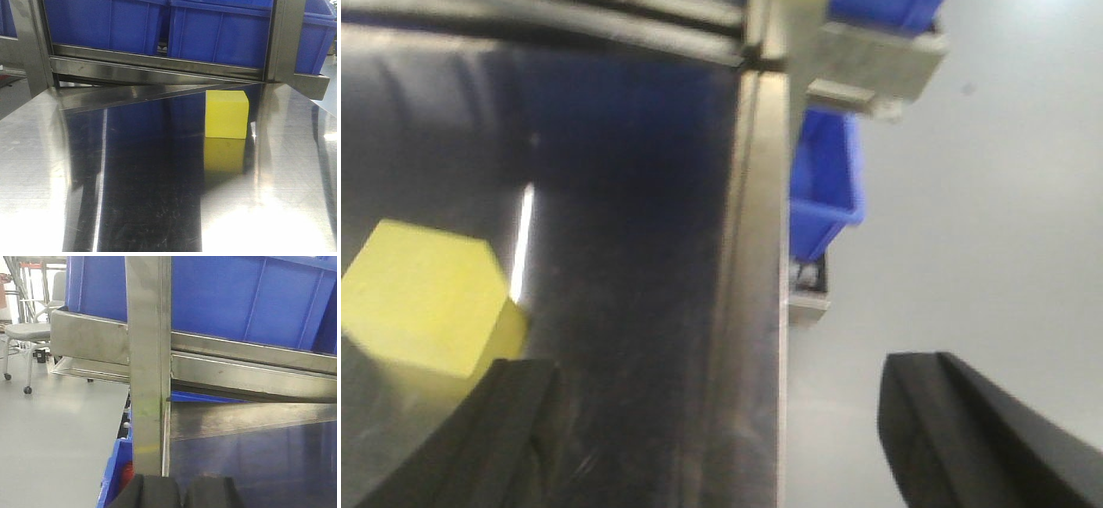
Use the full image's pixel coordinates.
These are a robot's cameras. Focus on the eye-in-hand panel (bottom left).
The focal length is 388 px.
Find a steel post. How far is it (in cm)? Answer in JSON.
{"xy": [149, 359], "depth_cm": 58.6}
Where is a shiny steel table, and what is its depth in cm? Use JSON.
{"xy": [307, 499], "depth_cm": 36.0}
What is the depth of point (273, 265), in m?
0.638
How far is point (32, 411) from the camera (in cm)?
241.7
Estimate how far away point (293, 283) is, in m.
0.652
